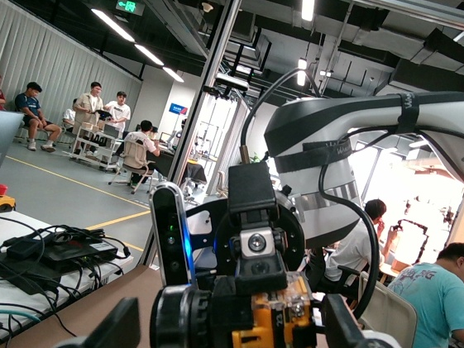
Looking at this frame, how far are the fingertips from the switch at pixel (272,331)? Roughly is fine. Around 3cm.
